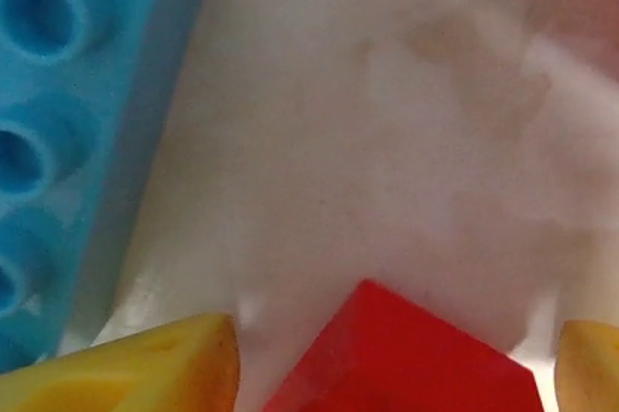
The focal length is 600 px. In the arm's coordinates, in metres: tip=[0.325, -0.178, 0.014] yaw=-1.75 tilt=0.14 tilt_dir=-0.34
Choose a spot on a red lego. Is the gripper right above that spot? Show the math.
Red lego: pixel (404, 405)
Going straight down, the gripper lands at: (398, 347)
Error right in the image ≈ 0.001 m
Error up in the image ≈ 0.008 m (measured in the arm's xy plane; from this camera angle, the point appears below the landing spot)
Image right, in the arm's axes = (cos(yaw), sin(yaw)) = (cos(-1.75), sin(-1.75)) = (-0.178, -0.984)
Image up, in the arm's axes = (-sin(yaw), cos(yaw)) = (0.984, -0.178)
Move = error right * image right + error up * image up = 0.001 * (-0.178, -0.984) + 0.008 * (0.984, -0.178) = (0.008, -0.002) m
New position = tip + move = (0.325, -0.178) + (0.008, -0.002) = (0.333, -0.180) m
Distance to move = sqrt(0.008^2 + (-0.002)^2) = 0.008 m
Lined up (within 0.02 m)? 0.008 < 0.02, so yes
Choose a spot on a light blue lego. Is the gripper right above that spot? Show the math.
Light blue lego: pixel (27, 96)
Going straight down, the gripper lands at: (398, 347)
Error right in the image ≈ -0.041 m
Error up in the image ≈ 0.045 m
Image right, in the arm's axes = (cos(yaw), sin(yaw)) = (cos(-1.75), sin(-1.75)) = (-0.178, -0.984)
Image up, in the arm's axes = (-sin(yaw), cos(yaw)) = (0.984, -0.178)
Move = error right * image right + error up * image up = -0.041 * (-0.178, -0.984) + 0.045 * (0.984, -0.178) = (0.052, 0.032) m
New position = tip + move = (0.325, -0.178) + (0.052, 0.032) = (0.377, -0.146) m
Distance to move = sqrt(0.052^2 + 0.032^2) = 0.061 m
Lined up (within 0.02 m)? 0.061 >= 0.02, so no
